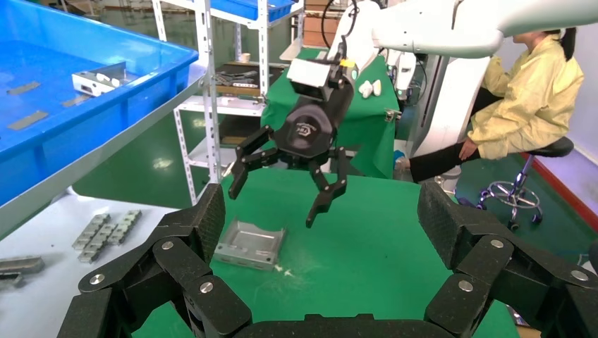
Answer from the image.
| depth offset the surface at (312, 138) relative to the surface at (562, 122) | -96.5 centimetres |
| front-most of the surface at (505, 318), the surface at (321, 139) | The surface at (321, 139) |
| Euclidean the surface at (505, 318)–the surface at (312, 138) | 39.4 centimetres |
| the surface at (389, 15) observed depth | 47.2 centimetres |
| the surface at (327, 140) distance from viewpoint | 37.0 centimetres |
